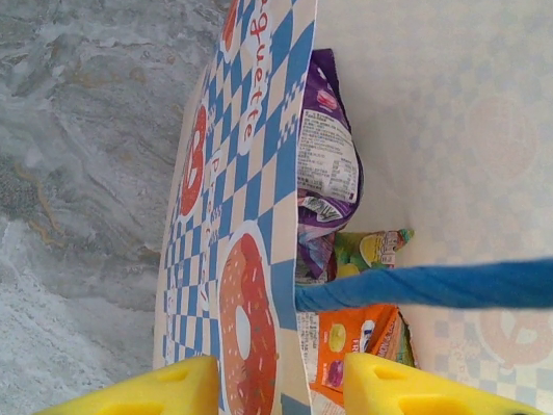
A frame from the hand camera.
(1) How far am I from the orange packet seen at x=357, y=341, measured at the fingertips? Give it in inches.
Solution: ~7.4 in
(2) What is the fingertip distance to the paper bag seen at x=237, y=315? Give it in inches.
Solution: ~0.8 in
(3) How far is the purple packet seen at x=325, y=159 laterally from where the fingertips are? Give it in inches.
Solution: right: 1.3 in
(4) The purple packet seen at x=325, y=159: how far in front of the fingers, along the direction the hand points? Give it in inches.
Solution: ~8.3 in
